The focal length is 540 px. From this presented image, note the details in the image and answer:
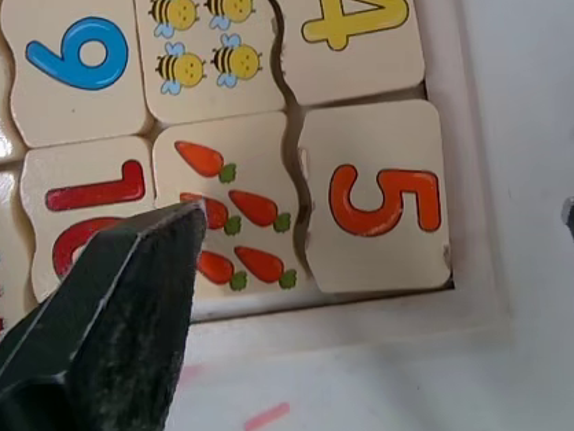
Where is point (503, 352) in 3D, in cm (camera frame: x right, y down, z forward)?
(4.5, 2.8, 11.0)

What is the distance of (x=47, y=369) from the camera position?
5.9 centimetres

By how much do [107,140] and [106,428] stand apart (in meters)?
0.063

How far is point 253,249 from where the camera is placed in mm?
111

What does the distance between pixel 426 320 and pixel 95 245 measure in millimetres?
68

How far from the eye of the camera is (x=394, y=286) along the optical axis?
0.357 feet

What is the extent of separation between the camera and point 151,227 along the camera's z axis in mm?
82

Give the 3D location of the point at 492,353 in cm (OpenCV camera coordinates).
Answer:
(4.3, 2.9, 11.1)

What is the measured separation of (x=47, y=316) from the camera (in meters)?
0.065

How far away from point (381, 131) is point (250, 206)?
1.19 inches

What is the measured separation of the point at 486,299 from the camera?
0.110m

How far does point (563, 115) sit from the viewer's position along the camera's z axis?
0.346 feet

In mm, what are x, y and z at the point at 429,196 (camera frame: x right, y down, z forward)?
(28, -4, 106)

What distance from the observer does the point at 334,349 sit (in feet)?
0.377

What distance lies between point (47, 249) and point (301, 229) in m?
0.053

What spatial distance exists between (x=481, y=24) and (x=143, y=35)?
6.9 cm

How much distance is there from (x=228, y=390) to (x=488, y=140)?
7.6 centimetres

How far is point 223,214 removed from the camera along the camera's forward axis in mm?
111
